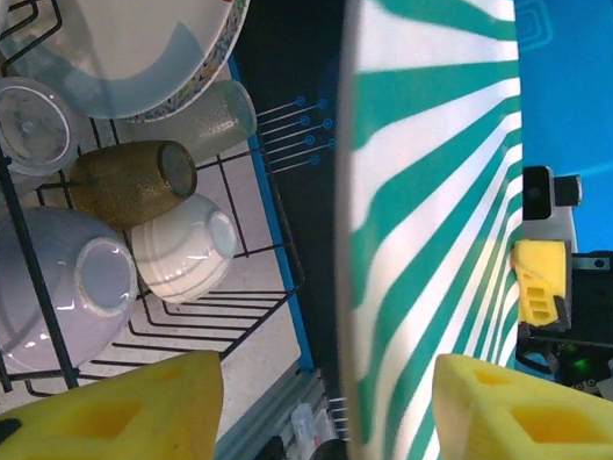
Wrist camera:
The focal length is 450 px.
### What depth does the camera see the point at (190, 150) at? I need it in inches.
The point at (190, 150) sits about 16.9 in away.

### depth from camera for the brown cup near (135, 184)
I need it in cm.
Estimated at 35.5 cm.

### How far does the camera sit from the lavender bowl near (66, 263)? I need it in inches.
10.7 in or so.

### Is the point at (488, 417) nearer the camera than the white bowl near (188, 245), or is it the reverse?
Looks like the point at (488, 417).

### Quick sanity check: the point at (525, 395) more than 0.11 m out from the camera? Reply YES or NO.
NO.

